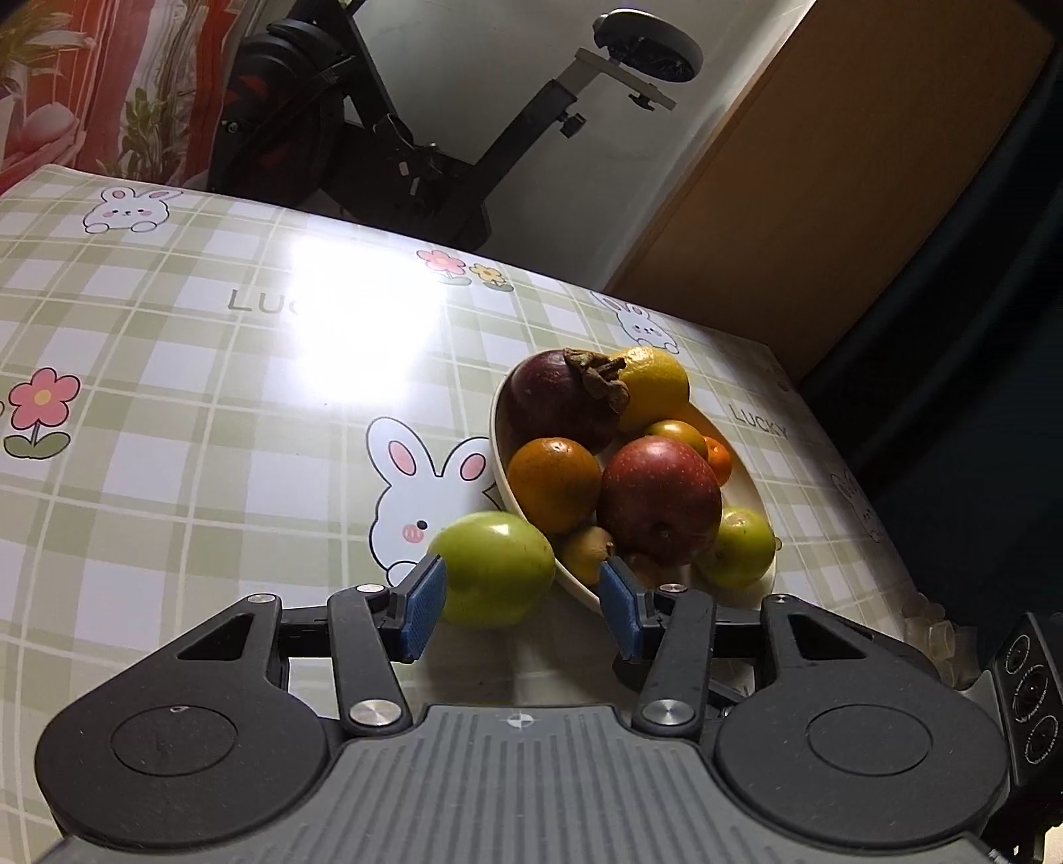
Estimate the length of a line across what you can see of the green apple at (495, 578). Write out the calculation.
Real size ≈ 4.0 cm
Edge pixels: (482, 512), (506, 626)
Size in the image = √((506 − 482)² + (626 − 512)²) = 116 px
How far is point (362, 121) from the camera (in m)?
0.81
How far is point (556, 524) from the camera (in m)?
0.22
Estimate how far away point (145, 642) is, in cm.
12.6
